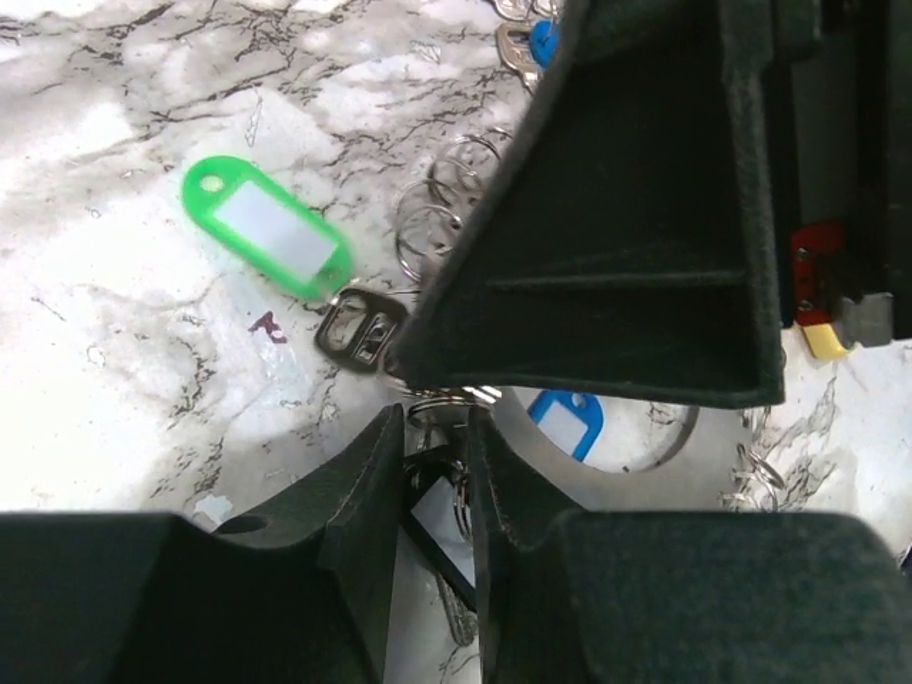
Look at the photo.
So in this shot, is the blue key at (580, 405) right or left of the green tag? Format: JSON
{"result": "right"}
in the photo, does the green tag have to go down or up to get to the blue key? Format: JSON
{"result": "down"}
